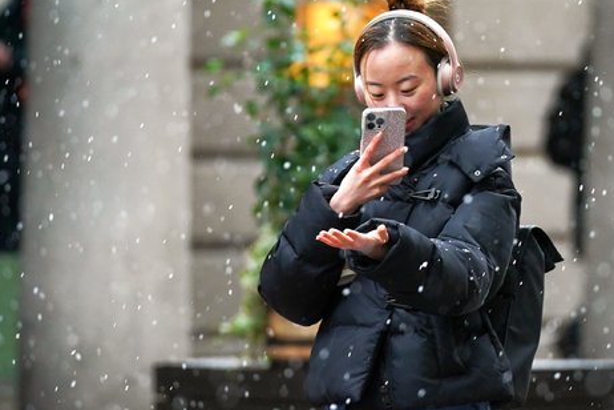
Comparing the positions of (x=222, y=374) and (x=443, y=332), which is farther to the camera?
(x=222, y=374)

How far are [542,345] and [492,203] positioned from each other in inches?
630

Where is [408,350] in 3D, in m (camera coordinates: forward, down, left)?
(7.99, 0.26, -0.18)

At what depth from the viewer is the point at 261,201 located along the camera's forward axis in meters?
14.8

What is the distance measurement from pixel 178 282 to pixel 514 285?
14.2 metres

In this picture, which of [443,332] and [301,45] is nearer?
[443,332]

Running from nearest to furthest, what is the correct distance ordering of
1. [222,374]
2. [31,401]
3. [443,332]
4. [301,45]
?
[443,332] < [222,374] < [301,45] < [31,401]

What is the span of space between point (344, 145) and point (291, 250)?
21.6 feet

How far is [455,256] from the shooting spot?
773 cm

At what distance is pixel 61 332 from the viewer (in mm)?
22175

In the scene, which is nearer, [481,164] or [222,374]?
[481,164]

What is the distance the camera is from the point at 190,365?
43.7 ft

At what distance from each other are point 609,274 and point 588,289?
47cm

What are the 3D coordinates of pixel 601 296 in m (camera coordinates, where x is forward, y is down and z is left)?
(24.52, 0.51, -1.64)

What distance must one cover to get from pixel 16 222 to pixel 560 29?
3.39 m

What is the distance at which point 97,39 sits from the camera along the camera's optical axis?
2220 cm

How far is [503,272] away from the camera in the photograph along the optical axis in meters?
8.07

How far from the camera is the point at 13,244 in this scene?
25758 millimetres

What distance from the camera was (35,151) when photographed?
22.4 meters

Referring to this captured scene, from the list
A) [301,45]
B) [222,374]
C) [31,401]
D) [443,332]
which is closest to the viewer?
[443,332]

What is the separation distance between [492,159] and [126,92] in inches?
557

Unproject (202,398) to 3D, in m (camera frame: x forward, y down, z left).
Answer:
(13.12, 0.57, 0.31)

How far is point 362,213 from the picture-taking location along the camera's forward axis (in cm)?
809
